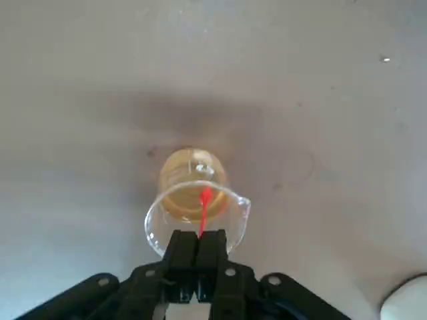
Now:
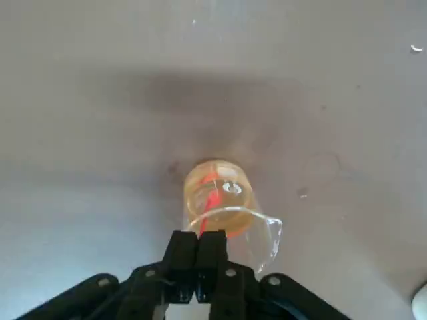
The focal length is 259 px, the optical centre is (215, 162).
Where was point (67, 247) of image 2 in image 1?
[35, 229]
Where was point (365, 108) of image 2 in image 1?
[339, 109]
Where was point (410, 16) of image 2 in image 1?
[379, 26]
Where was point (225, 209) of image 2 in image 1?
[195, 182]
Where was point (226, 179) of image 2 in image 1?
[201, 162]
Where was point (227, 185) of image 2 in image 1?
[200, 166]
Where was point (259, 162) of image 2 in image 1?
[236, 153]
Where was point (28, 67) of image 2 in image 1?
[14, 37]
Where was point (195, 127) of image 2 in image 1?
[176, 112]
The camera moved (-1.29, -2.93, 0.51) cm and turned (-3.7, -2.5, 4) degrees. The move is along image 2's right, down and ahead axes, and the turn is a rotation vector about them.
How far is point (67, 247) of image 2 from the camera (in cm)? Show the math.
Match in image 1: (35, 229)
Lens distortion: small
Without the rotation = (35, 229) rotated by (3.7, 2.5, -4) degrees = (58, 221)
Parallax in y = 221 - 247 = -26 px
Pixels from centre = 221 - 162 = 59 px
Depth = (focal length · move down - pixels from centre · move ahead) / parallax = (259 · (-2.93) - 59 · 0.51) / (-26) = (-758.87 - 30.09) / (-26) = -788.96 / (-26) = 30.3 cm
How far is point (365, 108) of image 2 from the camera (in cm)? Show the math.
Match in image 1: (339, 109)
Lens distortion: small
Without the rotation = (339, 109) rotated by (3.7, 2.5, -4) degrees = (351, 81)
Parallax in y = 81 - 108 = -27 px
Pixels from centre = 81 - 162 = -81 px
Depth = (focal length · move down - pixels from centre · move ahead) / parallax = (259 · (-2.93) - (-81) · 0.51) / (-27) = (-758.87 - (-41.31)) / (-27) = -717.56 / (-27) = 26.6 cm
